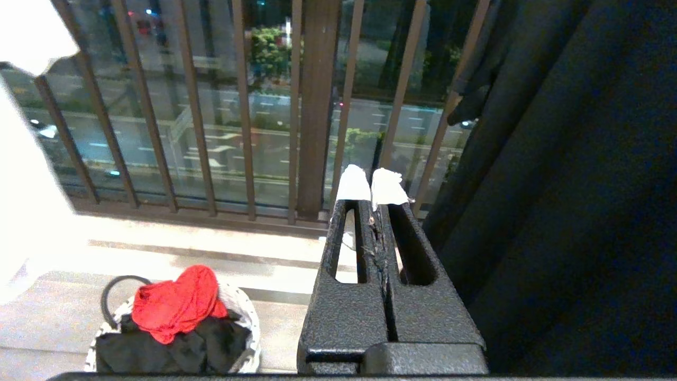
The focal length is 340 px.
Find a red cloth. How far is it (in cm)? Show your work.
Location: (172, 303)
Endpoints: (166, 281), (187, 331)
Size in the image = √((187 - 166)² + (331 - 281)²) = 54 px
Actual size ≈ 13.9 cm
Distance from the camera = focal length × actual size / size in the image = 340 × 13.9 / 54 = 87.5 cm
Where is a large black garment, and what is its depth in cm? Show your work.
Location: (205, 350)
Endpoints: (95, 343), (245, 345)
Size in the image = √((245 - 95)² + (345 - 343)²) = 150 px
Actual size ≈ 34.0 cm
Distance from the camera = focal length × actual size / size in the image = 340 × 34.0 / 150 = 77.1 cm
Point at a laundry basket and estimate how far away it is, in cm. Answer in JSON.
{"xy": [234, 297], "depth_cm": 89.1}
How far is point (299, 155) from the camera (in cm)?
99.8
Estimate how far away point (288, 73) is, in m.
0.862
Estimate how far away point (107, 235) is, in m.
1.118
